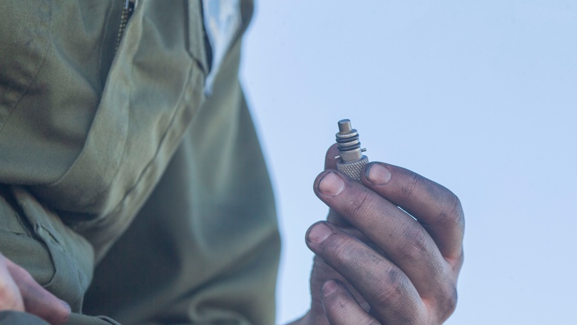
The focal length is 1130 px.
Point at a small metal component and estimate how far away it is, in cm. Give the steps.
Position in the image: (349, 151)
Edge pixels: (344, 119), (355, 180)
Size in pixels = sqrt((355 - 344)**2 + (180 - 119)**2) = 62 px
Physical size ~ 2.8 cm
Distance = focal length * physical size / size in pixels = 1130 * 2.8 / 62 = 51.0 cm
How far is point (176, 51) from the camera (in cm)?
61.5
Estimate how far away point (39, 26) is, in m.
0.515
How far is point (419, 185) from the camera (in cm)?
52.0
